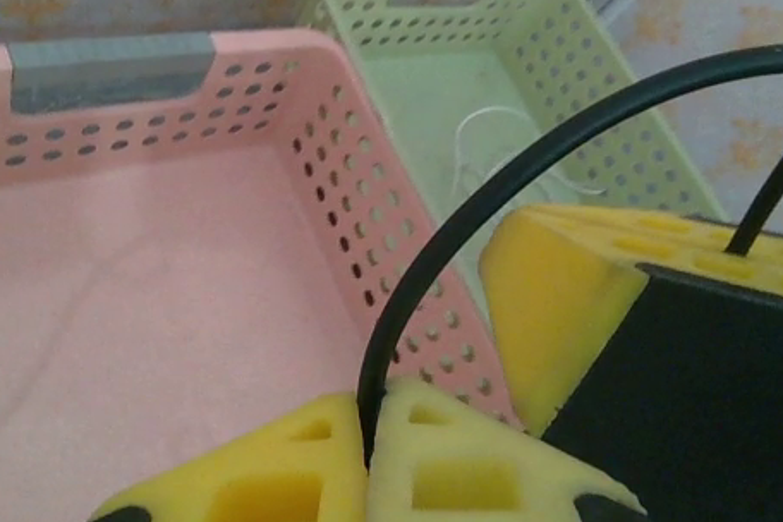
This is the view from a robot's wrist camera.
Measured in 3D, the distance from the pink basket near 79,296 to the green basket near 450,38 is 29.1cm.
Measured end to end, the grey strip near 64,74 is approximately 7.8cm.
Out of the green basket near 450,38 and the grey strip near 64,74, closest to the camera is the grey strip.
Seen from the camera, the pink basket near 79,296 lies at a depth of 28.7cm.
